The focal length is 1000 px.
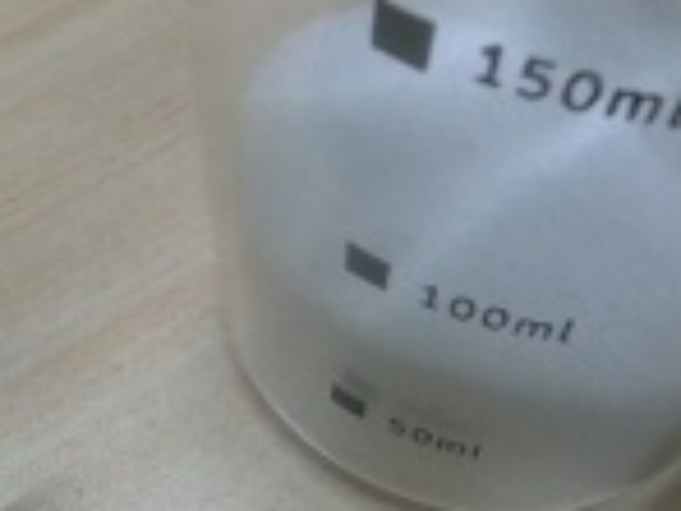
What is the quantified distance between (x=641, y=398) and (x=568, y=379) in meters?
0.010

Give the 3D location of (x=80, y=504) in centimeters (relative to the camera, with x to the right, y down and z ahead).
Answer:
(-3.5, 3.3, 12.9)

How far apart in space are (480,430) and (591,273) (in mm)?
27

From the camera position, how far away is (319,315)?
0.342 ft

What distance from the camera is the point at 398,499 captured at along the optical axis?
0.132 m

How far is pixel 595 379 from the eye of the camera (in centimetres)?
9.8

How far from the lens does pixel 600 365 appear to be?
9.7cm

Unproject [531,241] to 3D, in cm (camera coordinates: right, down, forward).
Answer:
(1.6, -0.1, 8.6)

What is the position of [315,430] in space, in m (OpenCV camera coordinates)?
(-0.003, 0.022, 0.123)

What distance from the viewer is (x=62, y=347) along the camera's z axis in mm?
143

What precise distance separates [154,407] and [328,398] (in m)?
0.034

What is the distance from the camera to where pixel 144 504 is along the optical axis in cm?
13.0

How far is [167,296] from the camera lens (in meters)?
0.149

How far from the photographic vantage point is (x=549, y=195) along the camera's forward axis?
8.3 cm

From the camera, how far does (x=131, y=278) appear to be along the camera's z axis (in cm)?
15.0
